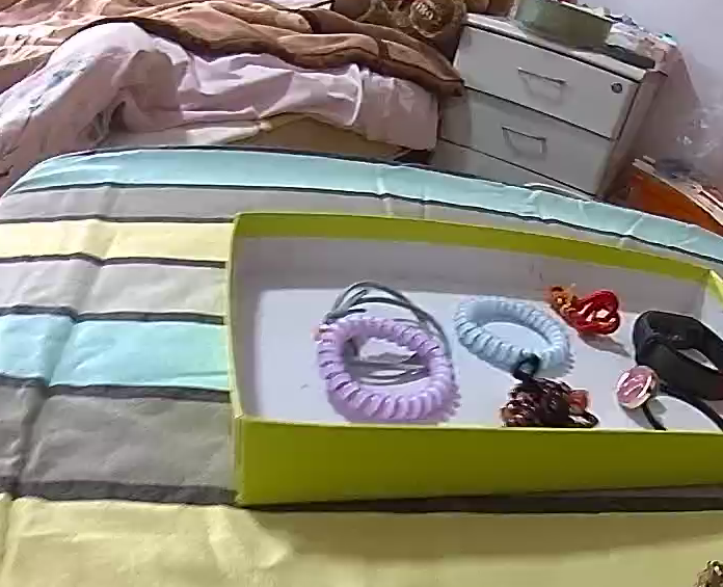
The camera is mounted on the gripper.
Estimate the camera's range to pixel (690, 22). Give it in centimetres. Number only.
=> 145
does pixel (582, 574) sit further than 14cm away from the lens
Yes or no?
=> Yes.
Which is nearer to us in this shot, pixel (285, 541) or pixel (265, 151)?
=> pixel (285, 541)
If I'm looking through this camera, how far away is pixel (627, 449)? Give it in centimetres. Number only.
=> 20
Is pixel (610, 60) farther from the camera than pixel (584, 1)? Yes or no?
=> No.
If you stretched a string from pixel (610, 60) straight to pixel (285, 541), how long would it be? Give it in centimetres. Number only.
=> 130
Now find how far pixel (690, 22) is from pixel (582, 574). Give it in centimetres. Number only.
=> 171
